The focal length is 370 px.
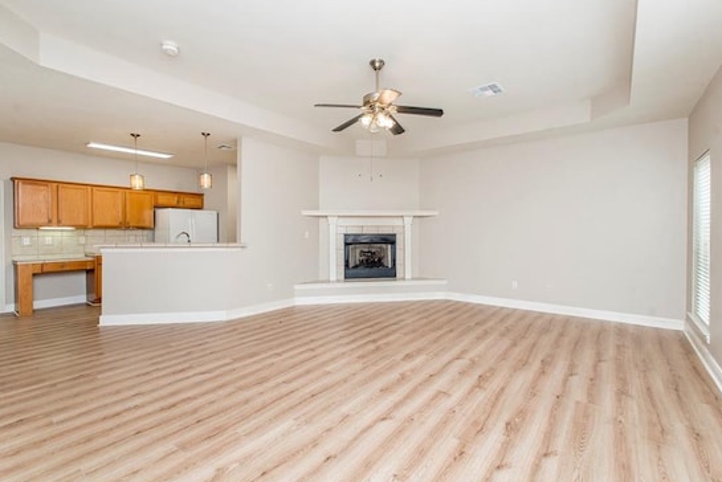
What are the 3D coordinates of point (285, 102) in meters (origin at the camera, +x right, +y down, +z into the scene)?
(-0.98, -1.78, 4.69)

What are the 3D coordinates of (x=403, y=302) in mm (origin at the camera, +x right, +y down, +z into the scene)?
(715, 1047, 6386)

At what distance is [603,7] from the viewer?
2.70 meters

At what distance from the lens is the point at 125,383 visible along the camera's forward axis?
294 cm

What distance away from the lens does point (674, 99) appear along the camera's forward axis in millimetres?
3932

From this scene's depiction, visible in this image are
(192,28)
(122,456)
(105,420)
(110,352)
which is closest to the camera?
(122,456)

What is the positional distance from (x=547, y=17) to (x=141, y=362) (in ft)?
14.9

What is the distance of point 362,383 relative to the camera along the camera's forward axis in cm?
299

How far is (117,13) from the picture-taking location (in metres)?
2.70

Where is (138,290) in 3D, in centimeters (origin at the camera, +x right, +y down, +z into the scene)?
(-297, 66, 486)

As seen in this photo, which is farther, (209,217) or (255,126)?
(209,217)

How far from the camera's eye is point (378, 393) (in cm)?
280

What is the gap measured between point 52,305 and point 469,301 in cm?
713

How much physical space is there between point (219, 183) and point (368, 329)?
4.90m

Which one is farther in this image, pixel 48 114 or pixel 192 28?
pixel 48 114

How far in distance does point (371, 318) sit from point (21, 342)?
410cm

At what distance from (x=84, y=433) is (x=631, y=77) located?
524cm

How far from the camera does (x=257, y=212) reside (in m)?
5.48

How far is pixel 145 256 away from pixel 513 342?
470cm

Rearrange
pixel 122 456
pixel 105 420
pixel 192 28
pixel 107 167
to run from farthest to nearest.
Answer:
pixel 107 167 > pixel 192 28 > pixel 105 420 > pixel 122 456

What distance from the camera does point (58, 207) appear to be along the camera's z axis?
19.6ft

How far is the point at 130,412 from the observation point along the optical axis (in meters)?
2.47

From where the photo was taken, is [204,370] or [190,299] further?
[190,299]
